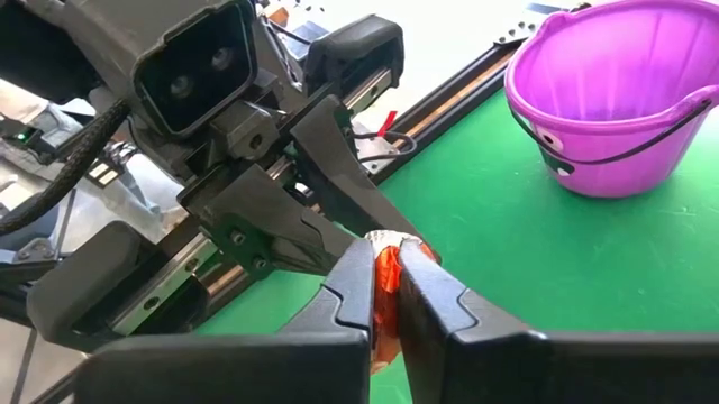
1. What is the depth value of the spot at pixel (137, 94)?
Roughly 11.8 centimeters from the viewpoint.
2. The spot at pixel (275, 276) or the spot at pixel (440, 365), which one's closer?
The spot at pixel (440, 365) is closest.
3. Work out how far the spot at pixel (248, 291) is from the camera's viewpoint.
50.7 centimeters from the camera.
